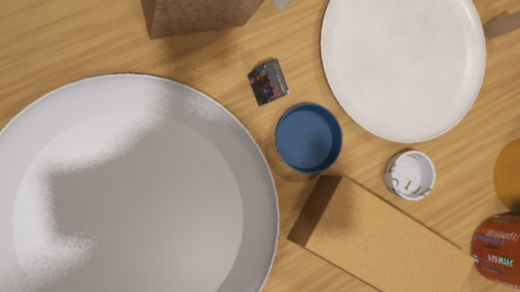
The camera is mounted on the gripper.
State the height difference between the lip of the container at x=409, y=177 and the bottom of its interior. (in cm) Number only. 2
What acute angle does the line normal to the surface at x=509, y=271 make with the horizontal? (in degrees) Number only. 0
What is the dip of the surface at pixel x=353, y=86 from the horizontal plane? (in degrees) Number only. 0
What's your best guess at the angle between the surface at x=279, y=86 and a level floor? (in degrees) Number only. 0
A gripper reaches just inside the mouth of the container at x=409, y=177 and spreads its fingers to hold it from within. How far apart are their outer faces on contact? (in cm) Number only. 4
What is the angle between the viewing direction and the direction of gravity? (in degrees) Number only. 15
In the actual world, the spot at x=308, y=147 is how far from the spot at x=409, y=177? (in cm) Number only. 11
